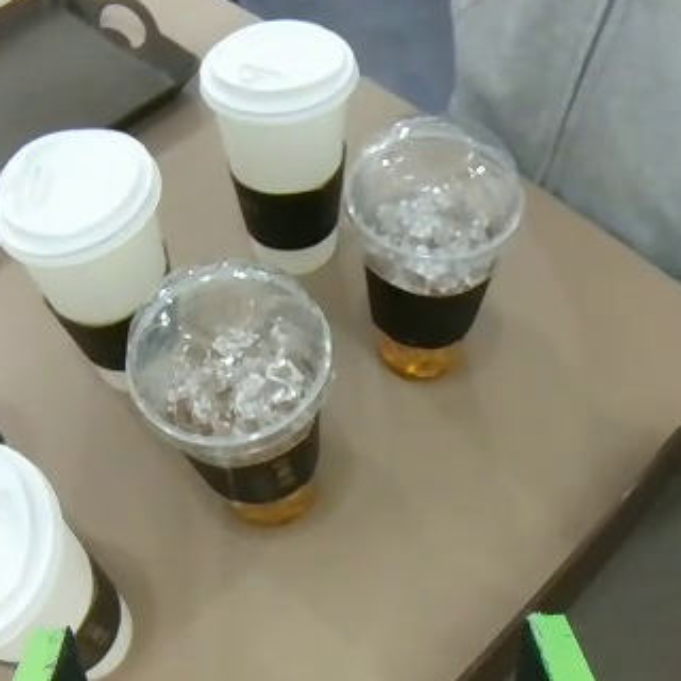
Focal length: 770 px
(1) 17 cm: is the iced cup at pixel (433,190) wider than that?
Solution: no
